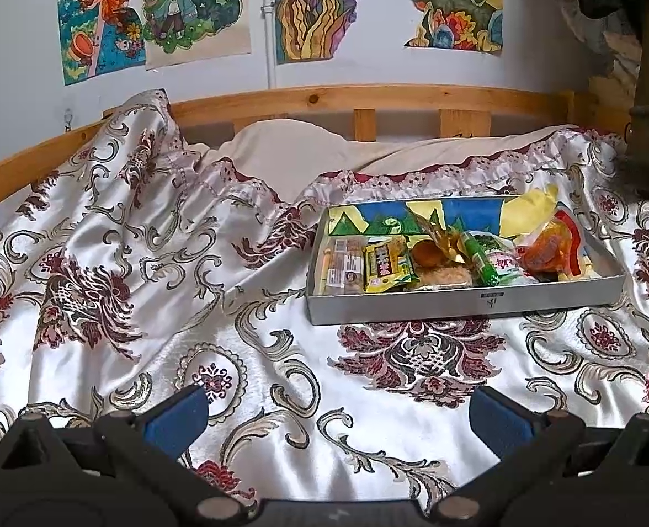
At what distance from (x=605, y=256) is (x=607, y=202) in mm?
206

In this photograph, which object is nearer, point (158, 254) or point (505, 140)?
point (158, 254)

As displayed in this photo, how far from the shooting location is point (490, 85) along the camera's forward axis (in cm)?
86.0

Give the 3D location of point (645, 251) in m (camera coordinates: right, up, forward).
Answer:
(0.458, 0.026, 0.452)

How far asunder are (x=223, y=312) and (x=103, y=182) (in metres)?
0.320

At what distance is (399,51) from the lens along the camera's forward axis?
839 mm

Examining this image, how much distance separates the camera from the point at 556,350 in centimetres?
34.3

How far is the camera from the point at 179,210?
0.631 m

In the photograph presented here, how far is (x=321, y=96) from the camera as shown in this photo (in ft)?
2.737

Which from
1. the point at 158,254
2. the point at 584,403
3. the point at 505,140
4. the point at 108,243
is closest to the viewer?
the point at 584,403

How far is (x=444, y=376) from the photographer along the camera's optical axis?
0.353 meters

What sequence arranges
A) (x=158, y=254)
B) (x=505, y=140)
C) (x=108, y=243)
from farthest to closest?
(x=505, y=140)
(x=158, y=254)
(x=108, y=243)

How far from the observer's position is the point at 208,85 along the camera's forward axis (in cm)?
87.2

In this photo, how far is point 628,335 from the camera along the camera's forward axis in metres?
0.345

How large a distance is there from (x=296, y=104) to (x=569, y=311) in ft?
2.246

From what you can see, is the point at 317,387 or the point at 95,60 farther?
the point at 95,60

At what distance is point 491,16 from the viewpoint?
783mm

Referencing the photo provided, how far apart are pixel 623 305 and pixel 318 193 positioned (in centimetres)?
50.2

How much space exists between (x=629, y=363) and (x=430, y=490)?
0.763 ft

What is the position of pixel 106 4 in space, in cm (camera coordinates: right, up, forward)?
(-54.4, 65.3, 76.1)

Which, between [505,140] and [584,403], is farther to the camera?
[505,140]

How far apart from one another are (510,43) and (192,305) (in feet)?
2.984

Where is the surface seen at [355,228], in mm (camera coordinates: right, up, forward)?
(45, 52, 609)
